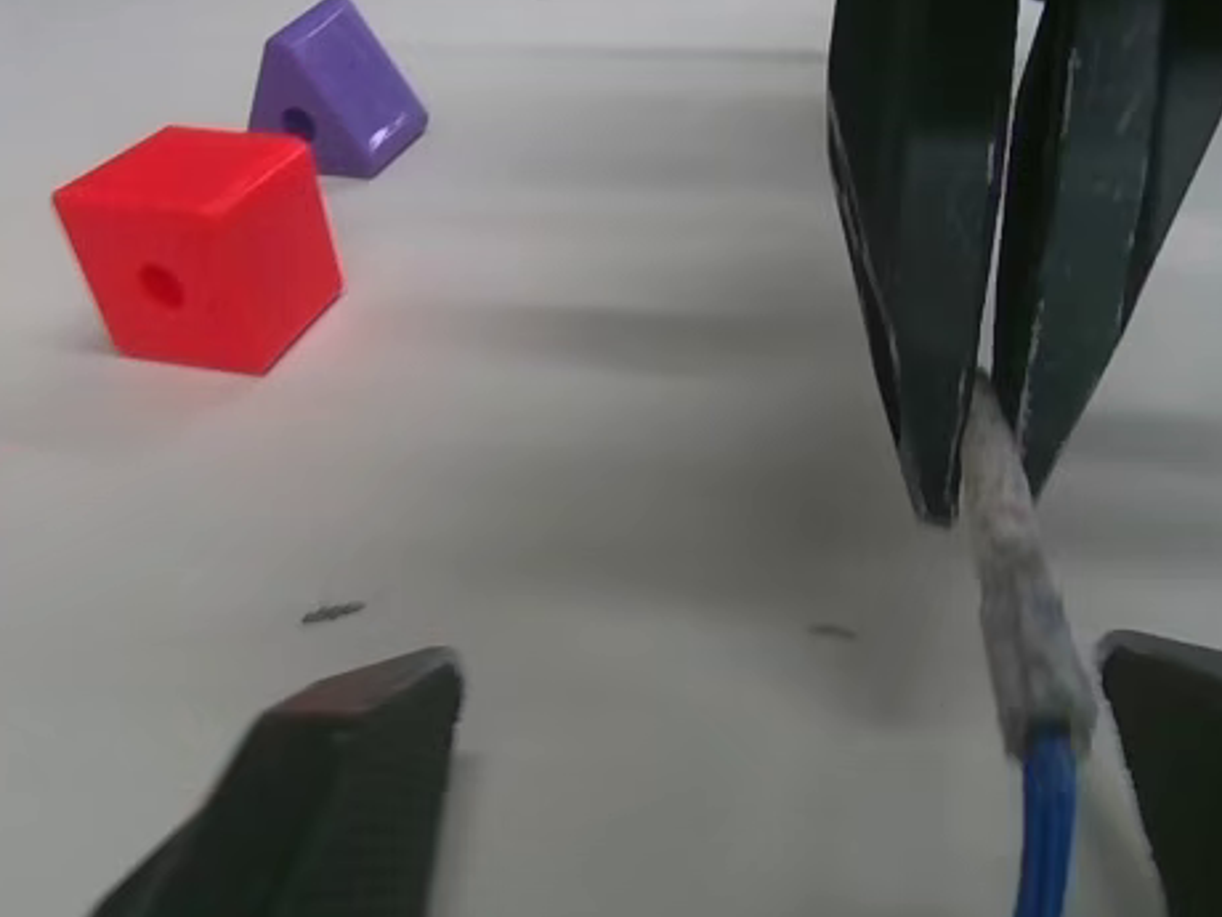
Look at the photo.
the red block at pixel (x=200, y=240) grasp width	39 millimetres
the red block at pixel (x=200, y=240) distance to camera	157 millimetres
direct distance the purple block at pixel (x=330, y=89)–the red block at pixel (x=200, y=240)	78 millimetres
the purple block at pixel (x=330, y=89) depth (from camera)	216 millimetres
